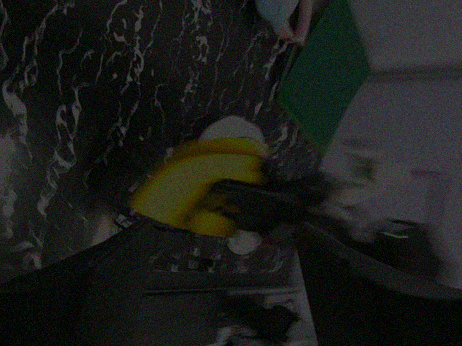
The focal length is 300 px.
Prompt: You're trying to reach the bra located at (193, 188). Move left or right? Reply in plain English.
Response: My answer: left.

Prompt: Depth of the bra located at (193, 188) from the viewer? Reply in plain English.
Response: Its depth is about 33.5 cm.

